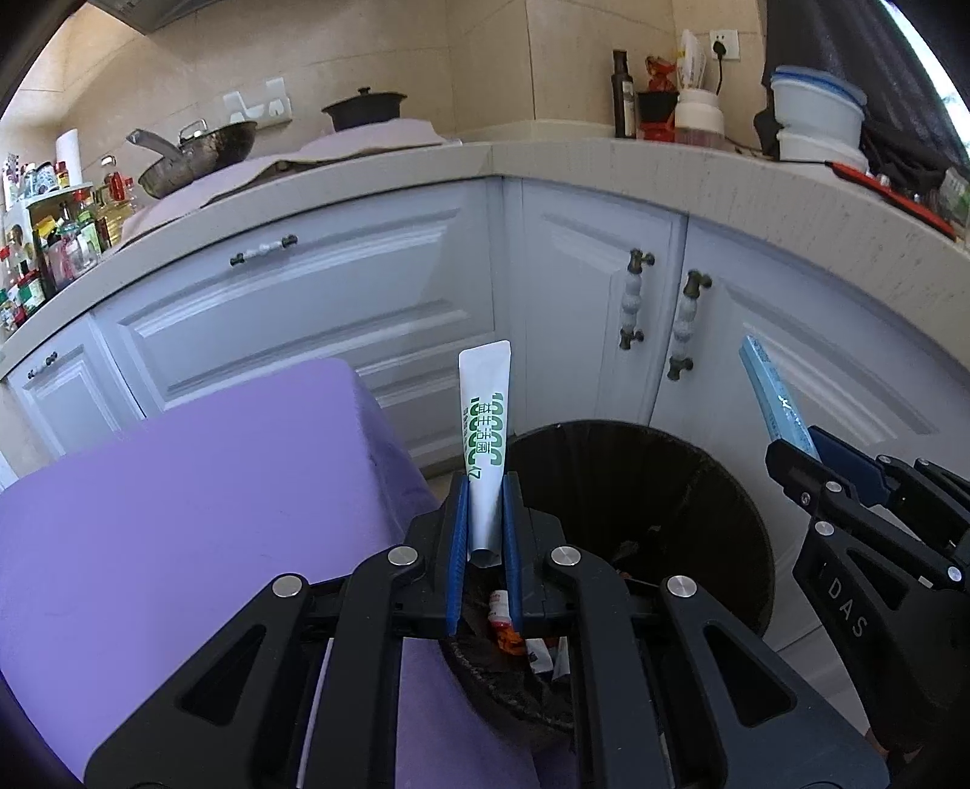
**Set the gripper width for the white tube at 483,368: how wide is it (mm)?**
14

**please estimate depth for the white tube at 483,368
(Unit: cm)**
15.4

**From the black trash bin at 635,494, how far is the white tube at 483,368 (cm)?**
26.9

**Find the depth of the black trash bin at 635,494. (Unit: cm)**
34.7

